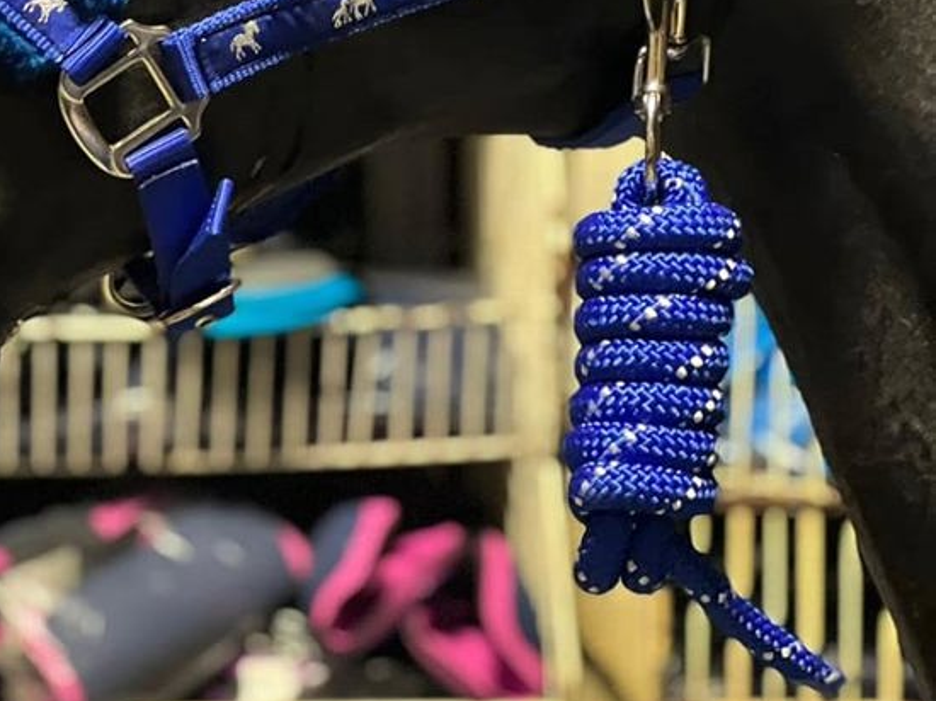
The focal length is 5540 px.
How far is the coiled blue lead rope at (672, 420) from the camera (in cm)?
209.1
